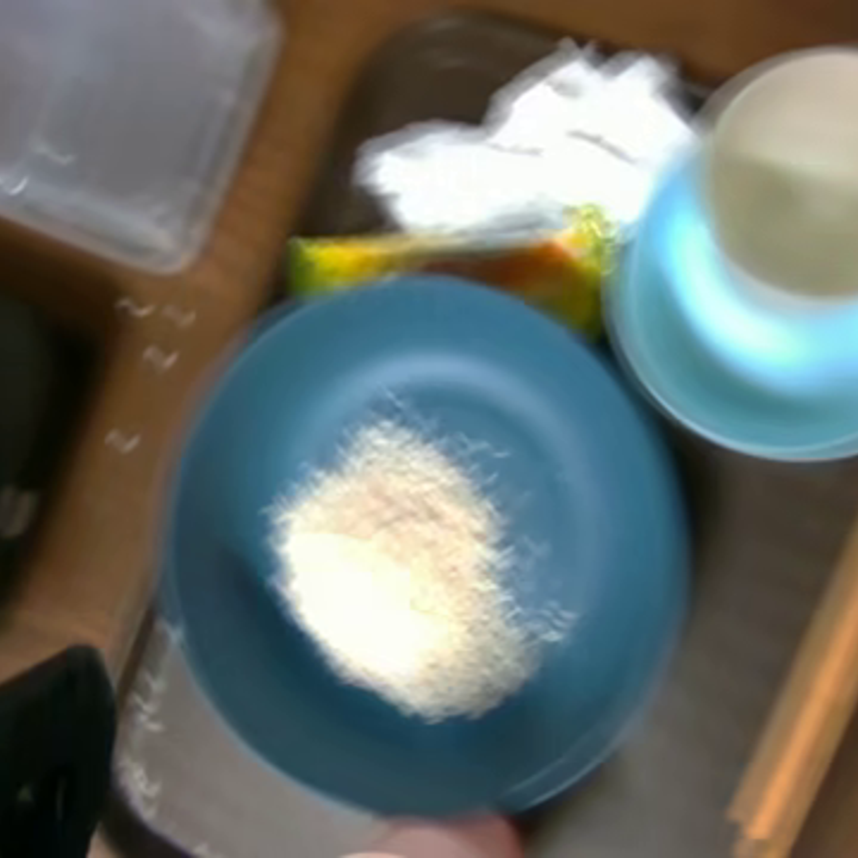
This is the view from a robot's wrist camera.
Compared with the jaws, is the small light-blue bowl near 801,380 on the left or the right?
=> right
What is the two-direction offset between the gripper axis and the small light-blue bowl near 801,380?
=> right 125 millimetres and down 38 millimetres
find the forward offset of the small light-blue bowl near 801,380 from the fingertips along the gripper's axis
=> 211 millimetres
